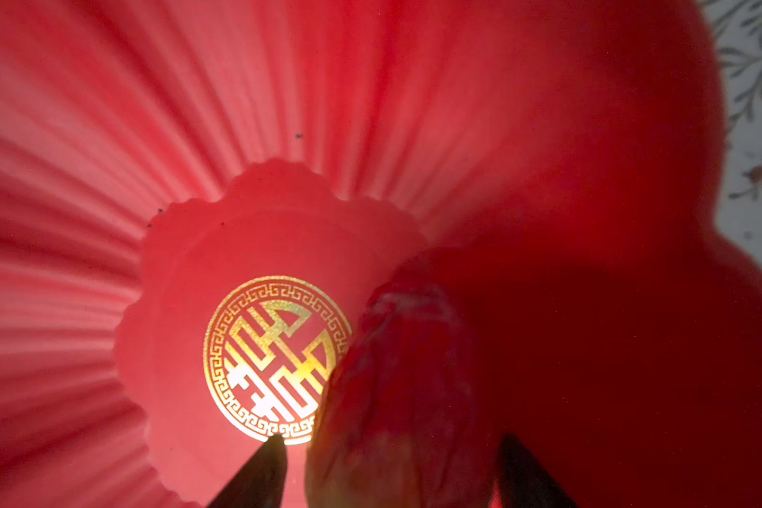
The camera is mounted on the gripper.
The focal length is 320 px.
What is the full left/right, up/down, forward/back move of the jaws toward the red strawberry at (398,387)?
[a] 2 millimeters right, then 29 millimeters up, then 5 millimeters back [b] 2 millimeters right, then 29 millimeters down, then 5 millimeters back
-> a
